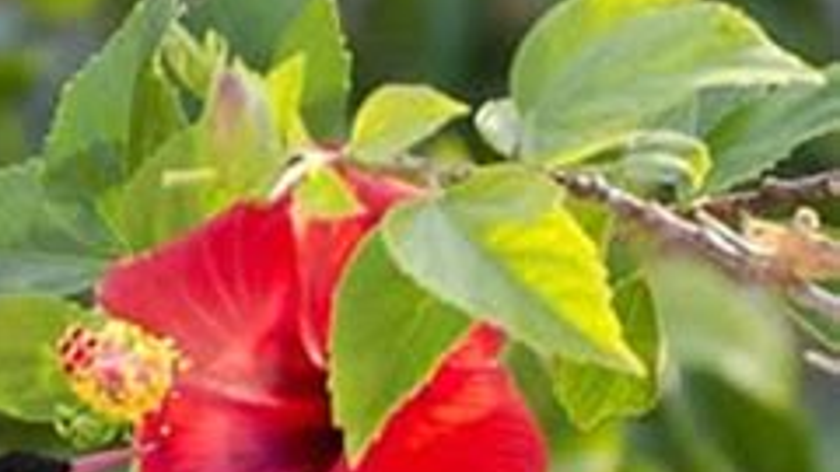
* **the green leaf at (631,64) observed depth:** 126 centimetres
